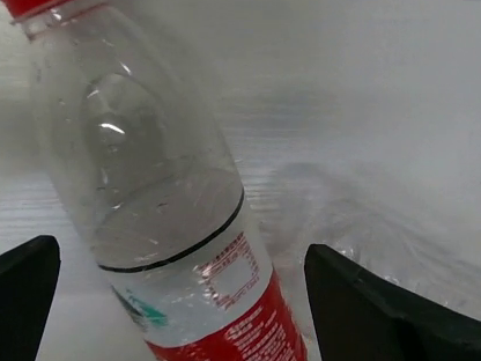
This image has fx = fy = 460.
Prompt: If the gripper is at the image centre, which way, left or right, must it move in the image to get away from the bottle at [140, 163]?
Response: right

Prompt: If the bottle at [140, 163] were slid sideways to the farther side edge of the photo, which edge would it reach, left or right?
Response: right

